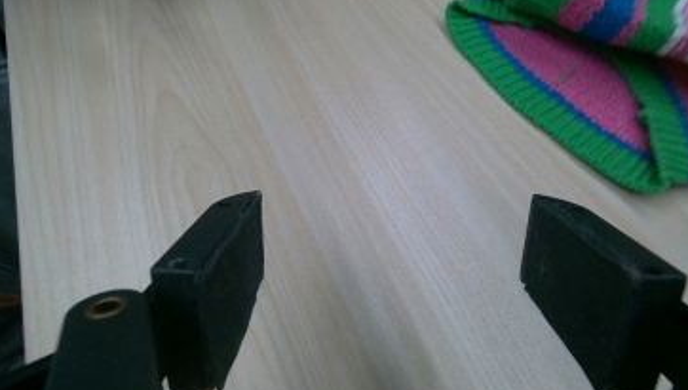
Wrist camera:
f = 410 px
When you look at this photo, can you tell me which of the two, point (443, 2) or the garment seen at (616, 65), is positioned farther away from the camera that took it? Point (443, 2), it's more distant.
How far off is point (555, 103) from whoever took this picture? Its depth is about 7.7 inches.
what is distance of point (246, 46) to the camera It's about 8.8 inches away.
Along the viewing direction, how far away is point (662, 48)? The depth is 7.0 inches.
What's the distance from my viewpoint to point (208, 143)? Its depth is about 7.5 inches.
Could you tell me how far apart point (208, 143) and the garment seen at (616, 65) really are? About 8.1 inches apart.
